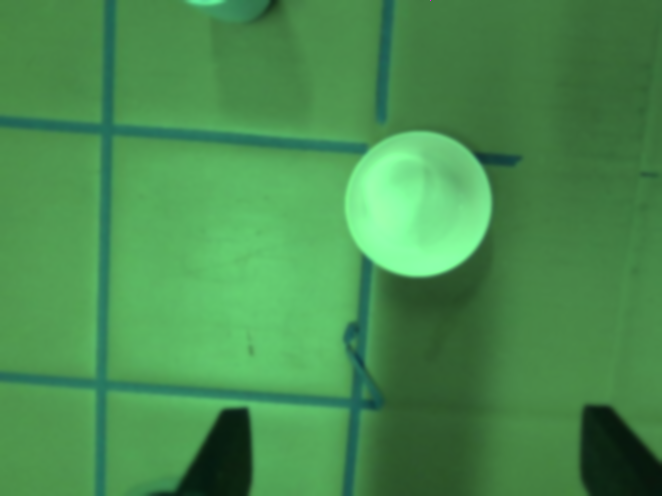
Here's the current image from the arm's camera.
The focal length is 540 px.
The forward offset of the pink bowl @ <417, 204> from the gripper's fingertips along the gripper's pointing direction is 33 centimetres.
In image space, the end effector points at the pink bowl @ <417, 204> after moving up.
